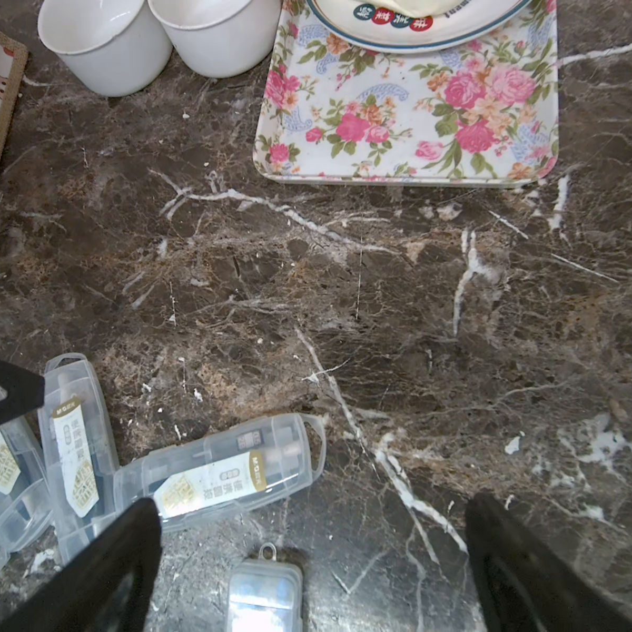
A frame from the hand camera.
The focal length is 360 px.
(1) How much higher or lower than the tool line is the plate at pixel 372,27, as seen by the wrist camera, in cm?
Solution: 15.3 centimetres up
(2) If you want to line up with the plate at pixel 372,27, is it a left or a right move?
Solution: right
(3) Determine the axial distance between the fingertips and the plate at pixel 372,27. In cm, please.
Solution: 29.4 centimetres
